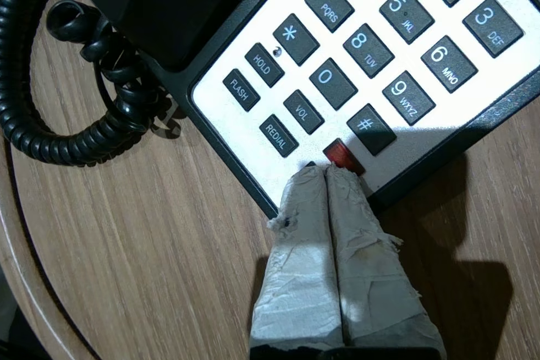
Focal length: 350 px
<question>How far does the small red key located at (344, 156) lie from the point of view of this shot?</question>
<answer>12.3cm</answer>
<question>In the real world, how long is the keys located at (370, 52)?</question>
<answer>1.5cm</answer>
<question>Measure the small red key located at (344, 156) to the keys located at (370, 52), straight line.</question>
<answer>3.4cm</answer>
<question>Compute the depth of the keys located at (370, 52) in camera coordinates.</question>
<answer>11.3cm</answer>
